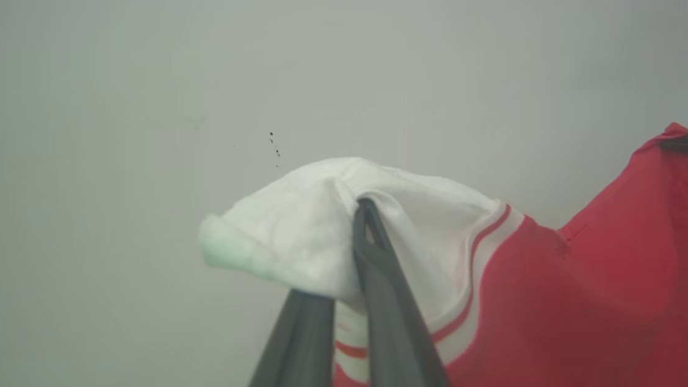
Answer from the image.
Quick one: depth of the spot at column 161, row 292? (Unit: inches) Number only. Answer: 16.2
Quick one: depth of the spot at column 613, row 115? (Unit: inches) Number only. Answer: 21.5
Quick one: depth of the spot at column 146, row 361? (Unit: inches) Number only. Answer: 16.1
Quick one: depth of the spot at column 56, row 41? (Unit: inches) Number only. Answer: 14.2
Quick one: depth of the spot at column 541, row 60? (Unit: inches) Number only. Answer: 19.6
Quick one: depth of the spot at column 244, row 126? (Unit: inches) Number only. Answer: 17.0
